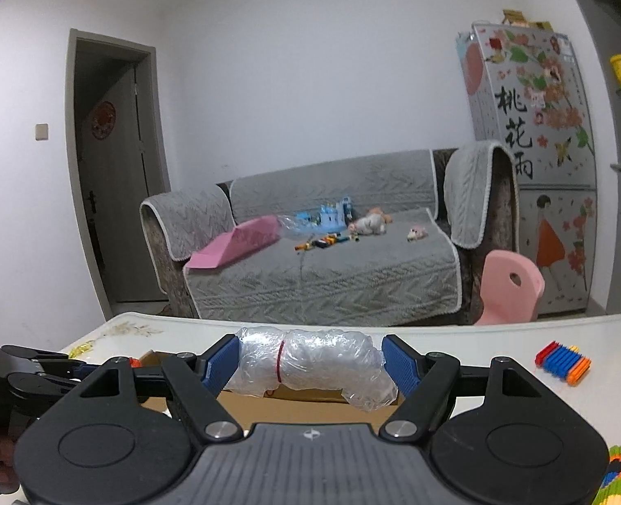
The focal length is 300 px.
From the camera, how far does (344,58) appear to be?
57.71 inches

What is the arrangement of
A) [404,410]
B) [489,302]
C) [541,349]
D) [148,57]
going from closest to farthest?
[404,410] → [541,349] → [489,302] → [148,57]

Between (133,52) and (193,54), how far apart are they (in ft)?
1.55

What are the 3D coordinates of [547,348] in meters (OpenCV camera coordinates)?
(0.280, 0.107, 0.265)

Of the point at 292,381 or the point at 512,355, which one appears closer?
the point at 292,381

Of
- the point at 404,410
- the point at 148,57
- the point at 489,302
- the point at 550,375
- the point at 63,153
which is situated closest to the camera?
the point at 404,410

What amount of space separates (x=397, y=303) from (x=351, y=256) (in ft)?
0.77

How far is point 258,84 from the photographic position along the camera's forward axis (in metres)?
1.64

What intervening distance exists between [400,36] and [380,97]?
1.377 ft

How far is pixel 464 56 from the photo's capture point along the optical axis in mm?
1148

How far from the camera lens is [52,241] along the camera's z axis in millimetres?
1109

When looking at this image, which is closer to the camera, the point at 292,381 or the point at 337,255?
the point at 292,381

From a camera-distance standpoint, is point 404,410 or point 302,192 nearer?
point 404,410

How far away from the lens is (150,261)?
2.05 metres

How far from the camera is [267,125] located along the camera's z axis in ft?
5.56

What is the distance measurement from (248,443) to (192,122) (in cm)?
214.4

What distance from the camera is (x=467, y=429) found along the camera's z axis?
5.0cm

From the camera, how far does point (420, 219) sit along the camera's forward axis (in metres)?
1.30

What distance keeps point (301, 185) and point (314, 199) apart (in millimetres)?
107

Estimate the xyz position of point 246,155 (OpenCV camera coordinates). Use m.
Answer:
(-0.389, -0.596, 1.780)

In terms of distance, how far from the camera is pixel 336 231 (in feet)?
4.50

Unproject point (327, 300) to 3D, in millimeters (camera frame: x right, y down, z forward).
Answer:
(61, 175, 1102)

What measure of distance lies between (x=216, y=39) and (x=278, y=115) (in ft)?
2.58
